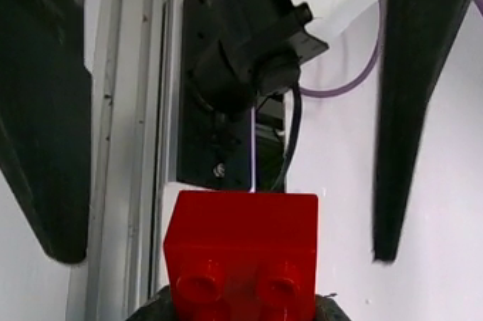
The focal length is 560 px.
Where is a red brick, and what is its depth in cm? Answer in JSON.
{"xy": [242, 281], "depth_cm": 11.9}
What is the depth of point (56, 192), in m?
0.121
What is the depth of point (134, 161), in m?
0.480
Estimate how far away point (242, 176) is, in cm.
50.6
